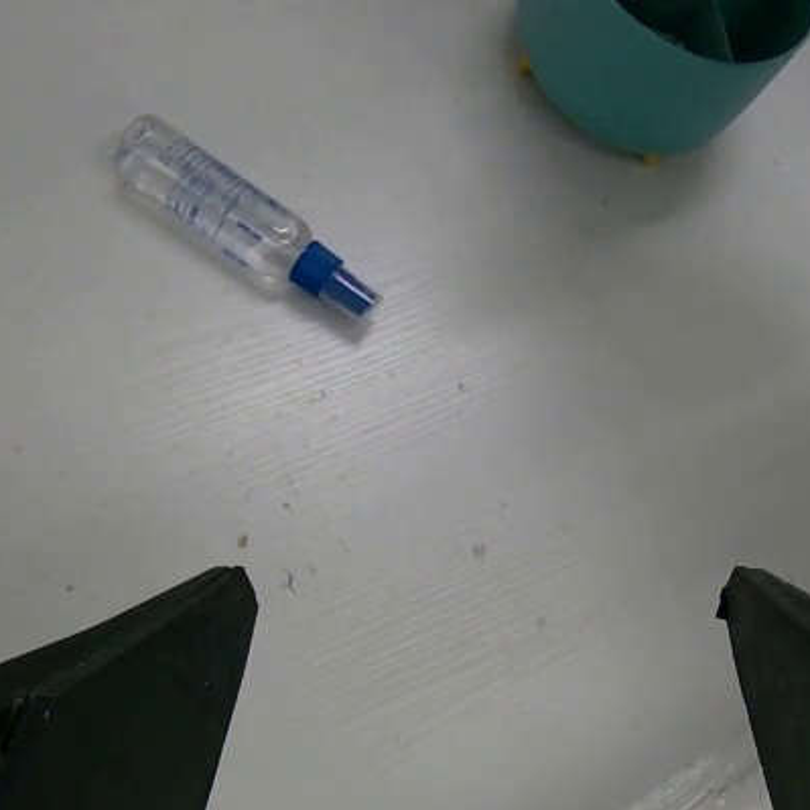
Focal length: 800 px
The teal bowl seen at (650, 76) is located 34 cm from the end effector's fingertips.
